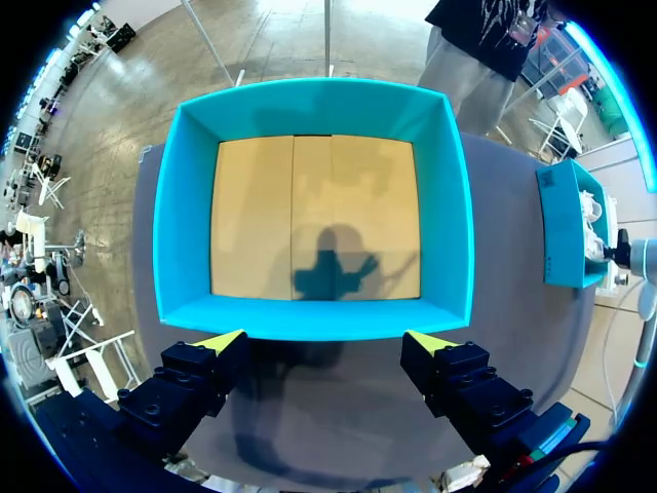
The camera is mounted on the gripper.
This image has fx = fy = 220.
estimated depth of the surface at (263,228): 34 cm
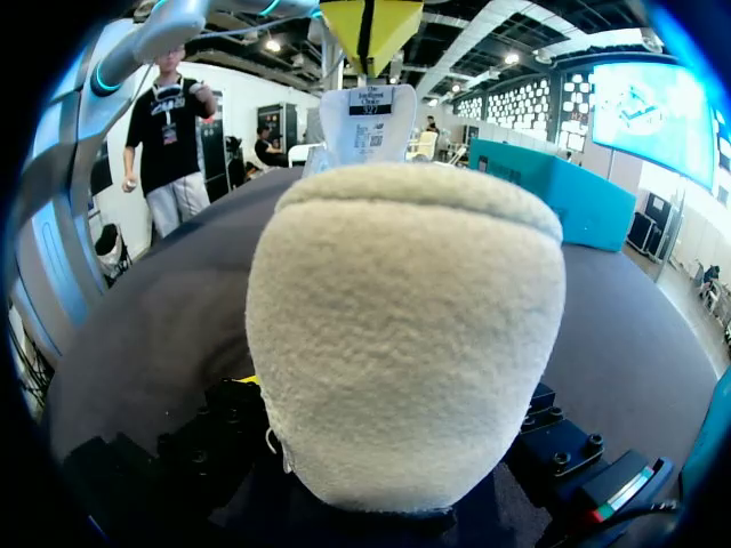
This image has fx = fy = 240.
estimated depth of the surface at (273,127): 360 cm
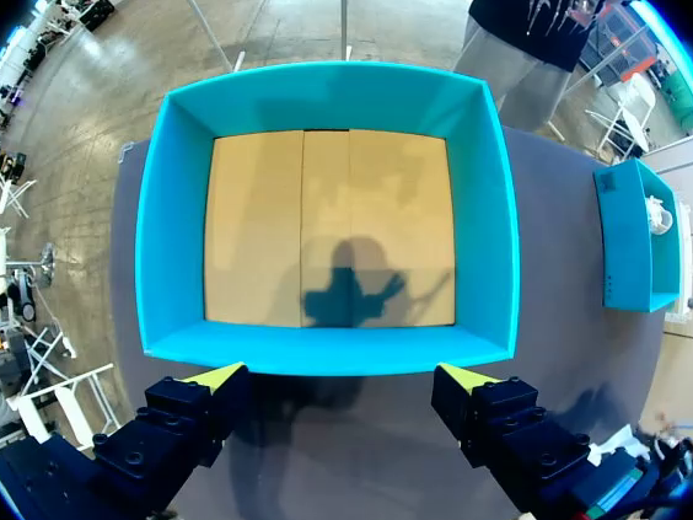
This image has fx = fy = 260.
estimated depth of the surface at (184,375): 33 cm
